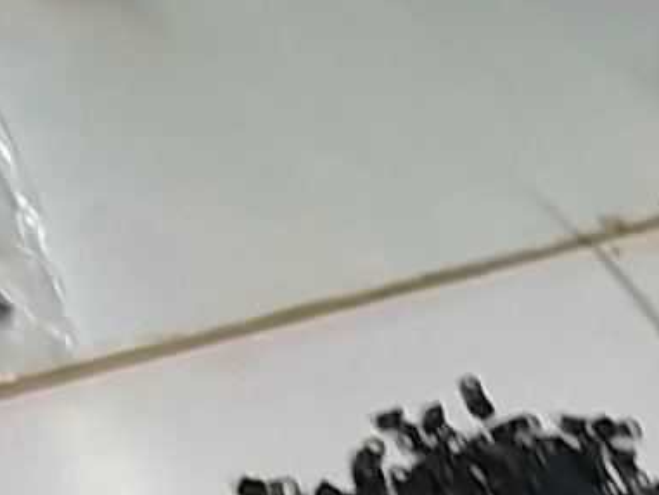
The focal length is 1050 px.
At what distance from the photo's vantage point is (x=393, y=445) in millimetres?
517

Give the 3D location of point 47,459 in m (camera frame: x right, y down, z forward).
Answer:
(-0.128, 0.095, 0.474)

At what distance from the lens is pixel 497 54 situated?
1.110m

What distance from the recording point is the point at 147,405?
50.5 cm

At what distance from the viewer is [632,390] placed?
57.0cm

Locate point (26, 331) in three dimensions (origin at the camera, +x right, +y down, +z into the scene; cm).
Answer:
(-15.4, 4.2, 52.9)

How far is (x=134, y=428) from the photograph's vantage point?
49.4cm

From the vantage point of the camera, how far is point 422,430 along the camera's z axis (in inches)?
20.74

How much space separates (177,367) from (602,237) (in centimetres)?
29.5

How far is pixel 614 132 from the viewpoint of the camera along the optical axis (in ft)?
3.592

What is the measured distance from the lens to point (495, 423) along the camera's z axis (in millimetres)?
539

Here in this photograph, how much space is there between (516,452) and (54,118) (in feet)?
1.256

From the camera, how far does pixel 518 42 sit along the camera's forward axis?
1101mm

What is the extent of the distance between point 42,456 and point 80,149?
269 millimetres

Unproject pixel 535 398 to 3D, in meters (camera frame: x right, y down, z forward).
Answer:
(0.106, 0.078, 0.553)
